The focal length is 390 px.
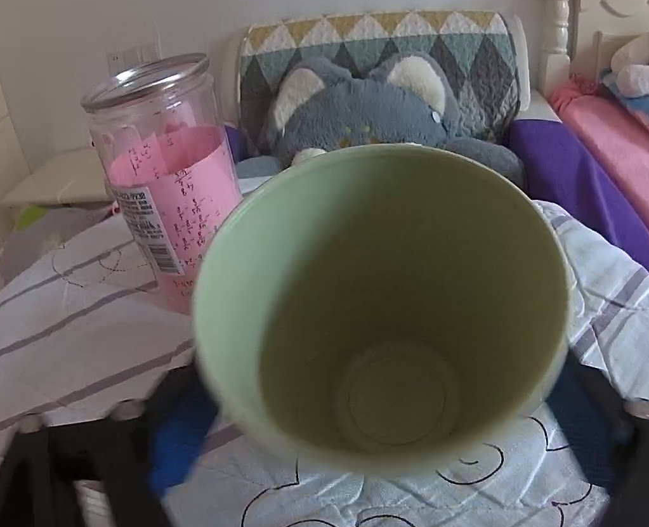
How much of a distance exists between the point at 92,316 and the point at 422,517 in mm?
229

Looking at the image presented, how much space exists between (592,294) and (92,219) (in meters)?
1.090

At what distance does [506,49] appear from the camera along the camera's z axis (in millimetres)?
726

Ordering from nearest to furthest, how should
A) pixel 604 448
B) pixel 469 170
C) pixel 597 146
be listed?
1. pixel 604 448
2. pixel 469 170
3. pixel 597 146

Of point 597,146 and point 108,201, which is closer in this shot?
point 597,146

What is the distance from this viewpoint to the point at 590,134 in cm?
65.6

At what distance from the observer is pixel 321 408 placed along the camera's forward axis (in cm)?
13.4

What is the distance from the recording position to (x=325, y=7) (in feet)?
2.977

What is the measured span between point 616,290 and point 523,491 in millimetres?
130

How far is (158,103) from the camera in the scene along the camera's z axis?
0.150 m

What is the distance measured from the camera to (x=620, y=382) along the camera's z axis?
136 millimetres

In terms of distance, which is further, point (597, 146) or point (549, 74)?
point (549, 74)

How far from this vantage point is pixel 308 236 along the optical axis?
107 millimetres

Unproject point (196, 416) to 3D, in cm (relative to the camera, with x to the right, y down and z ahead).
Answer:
(-3.3, 3.9, 9.0)

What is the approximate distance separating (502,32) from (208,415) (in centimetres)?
96.3

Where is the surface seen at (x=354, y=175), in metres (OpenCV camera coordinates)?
(0.008, -0.023, 0.099)

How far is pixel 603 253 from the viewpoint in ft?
0.655

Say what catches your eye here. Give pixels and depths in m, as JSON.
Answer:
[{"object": "grey plush toy", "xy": [366, 115], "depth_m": 0.723}, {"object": "pale green cup", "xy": [385, 311], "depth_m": 0.136}, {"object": "striped white quilt", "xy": [74, 330], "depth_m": 0.222}]
